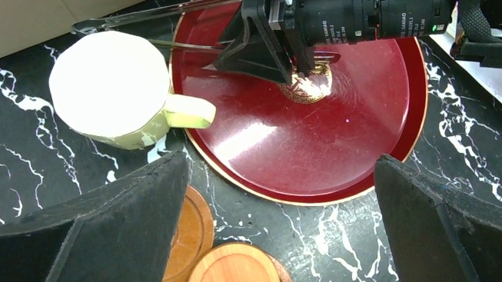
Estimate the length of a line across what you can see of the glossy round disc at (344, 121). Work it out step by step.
Physical span ~ 25.1 cm
Edges: (208, 128), (423, 118)
Apparent span = sqrt((423 - 208)**2 + (128 - 118)**2) = 215 px
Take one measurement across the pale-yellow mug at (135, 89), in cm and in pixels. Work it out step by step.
Physical span ~ 7.6 cm
Edges: (88, 136), (164, 61)
Apparent span = sqrt((164 - 88)**2 + (136 - 61)**2) = 107 px
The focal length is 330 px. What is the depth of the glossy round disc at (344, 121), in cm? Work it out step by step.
Depth = focal length * physical span / apparent span = 330 * 25.1 / 215 = 38.5 cm
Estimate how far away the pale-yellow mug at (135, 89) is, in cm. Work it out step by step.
Depth = focal length * physical span / apparent span = 330 * 7.6 / 107 = 23.4 cm
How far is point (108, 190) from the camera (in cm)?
9.7
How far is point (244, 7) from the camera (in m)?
0.23
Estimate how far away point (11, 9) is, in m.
0.28
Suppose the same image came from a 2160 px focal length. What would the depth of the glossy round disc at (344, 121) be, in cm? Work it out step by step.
Depth = focal length * physical span / apparent span = 2160 * 25.1 / 215 = 252.2 cm
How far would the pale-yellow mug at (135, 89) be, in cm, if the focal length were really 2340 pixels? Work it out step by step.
Depth = focal length * physical span / apparent span = 2340 * 7.6 / 107 = 166.2 cm
